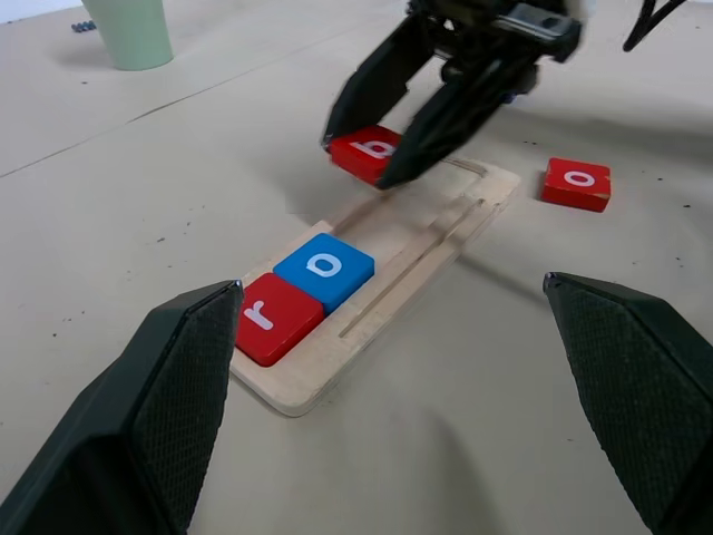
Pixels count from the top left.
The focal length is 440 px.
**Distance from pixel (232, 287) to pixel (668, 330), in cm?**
8.4cm.

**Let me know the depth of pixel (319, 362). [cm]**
15.3cm.

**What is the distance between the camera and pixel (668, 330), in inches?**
2.7in.

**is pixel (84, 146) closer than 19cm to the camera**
No.

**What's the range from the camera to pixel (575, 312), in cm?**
9.0cm.

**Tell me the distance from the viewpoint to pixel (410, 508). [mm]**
121mm.

